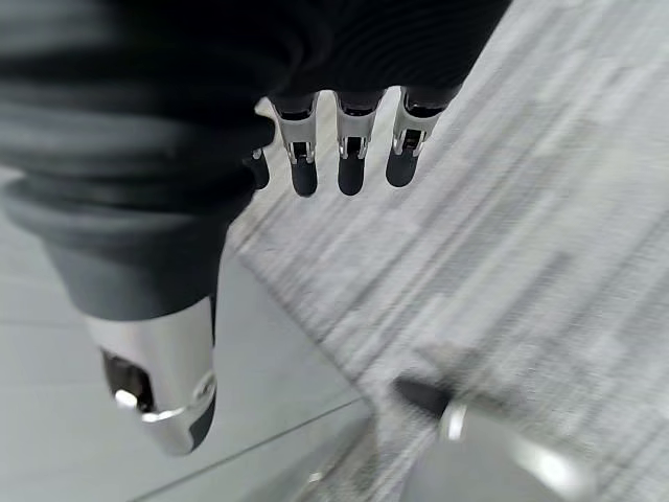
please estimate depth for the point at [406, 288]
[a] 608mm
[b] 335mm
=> a
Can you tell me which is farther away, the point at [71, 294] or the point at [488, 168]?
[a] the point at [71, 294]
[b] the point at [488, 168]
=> b
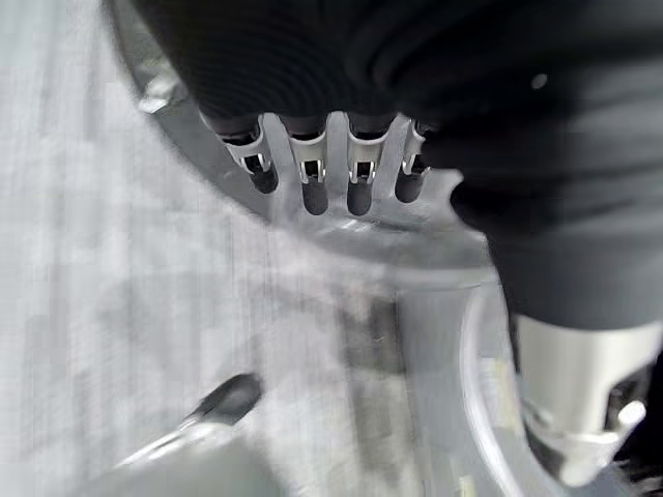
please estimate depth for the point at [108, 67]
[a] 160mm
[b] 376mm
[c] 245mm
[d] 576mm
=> d
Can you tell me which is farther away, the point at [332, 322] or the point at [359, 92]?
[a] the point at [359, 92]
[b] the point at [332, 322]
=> b
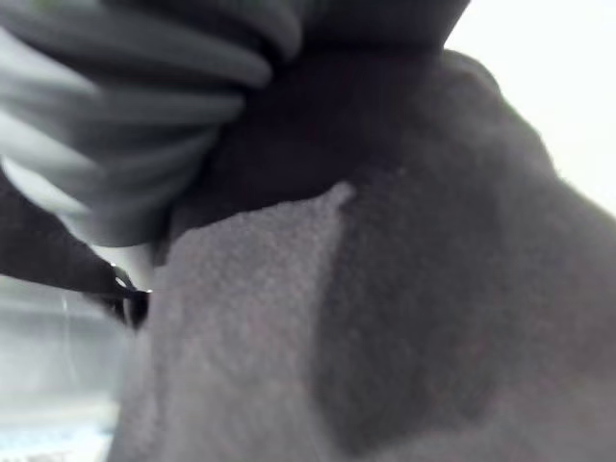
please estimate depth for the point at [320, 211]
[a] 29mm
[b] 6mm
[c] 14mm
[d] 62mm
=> d
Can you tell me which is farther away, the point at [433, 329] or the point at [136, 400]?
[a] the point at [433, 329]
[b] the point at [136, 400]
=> b
